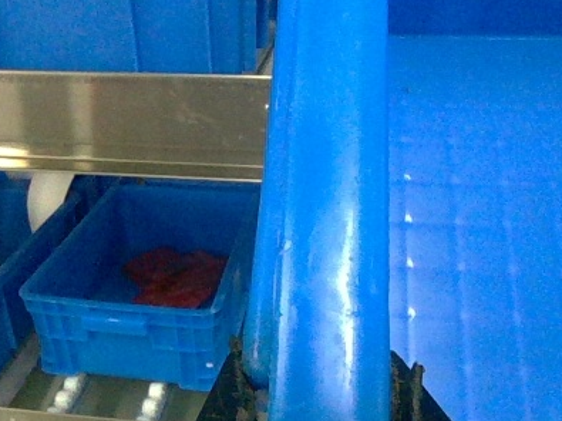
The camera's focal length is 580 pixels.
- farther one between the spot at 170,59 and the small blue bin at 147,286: small blue bin at 147,286
